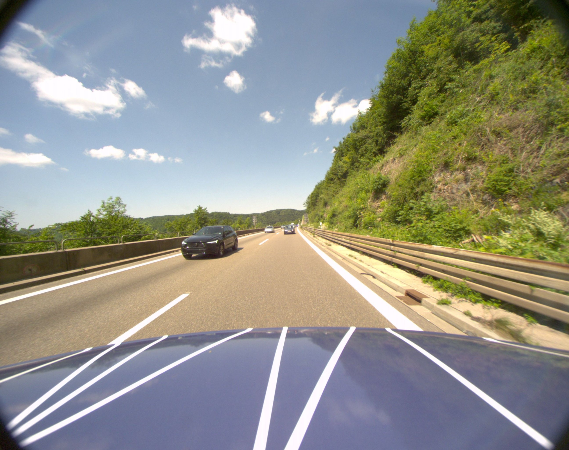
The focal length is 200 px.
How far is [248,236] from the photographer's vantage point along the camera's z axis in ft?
99.3

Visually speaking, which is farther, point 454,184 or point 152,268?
point 152,268

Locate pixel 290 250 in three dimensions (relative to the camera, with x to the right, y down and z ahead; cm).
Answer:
(32, 145, 1249)

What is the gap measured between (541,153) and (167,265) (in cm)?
1338

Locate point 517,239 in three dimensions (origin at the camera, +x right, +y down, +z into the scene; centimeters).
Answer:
(542, 28, 467)

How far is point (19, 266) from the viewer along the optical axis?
19.3 ft

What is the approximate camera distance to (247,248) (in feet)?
48.3

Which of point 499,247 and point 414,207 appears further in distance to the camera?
point 414,207

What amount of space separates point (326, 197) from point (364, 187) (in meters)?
29.3

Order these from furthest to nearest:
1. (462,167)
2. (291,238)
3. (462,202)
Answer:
(291,238), (462,167), (462,202)

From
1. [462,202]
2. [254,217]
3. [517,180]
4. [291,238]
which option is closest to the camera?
[517,180]

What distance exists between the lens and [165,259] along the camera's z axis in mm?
10835

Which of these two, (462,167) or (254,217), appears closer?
(462,167)

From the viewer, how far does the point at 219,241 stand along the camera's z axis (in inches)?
391

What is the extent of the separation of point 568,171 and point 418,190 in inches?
165

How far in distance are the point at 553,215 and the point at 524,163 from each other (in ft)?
6.60

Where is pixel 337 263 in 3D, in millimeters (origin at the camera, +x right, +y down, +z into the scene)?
(2162, 1482, 8241)

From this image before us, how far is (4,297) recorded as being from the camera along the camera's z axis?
509cm

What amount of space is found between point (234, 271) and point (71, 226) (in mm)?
17029

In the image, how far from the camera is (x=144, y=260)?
10.0 m

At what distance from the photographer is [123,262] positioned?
9.38 metres

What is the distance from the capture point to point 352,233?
520 inches

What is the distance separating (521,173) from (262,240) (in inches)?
750
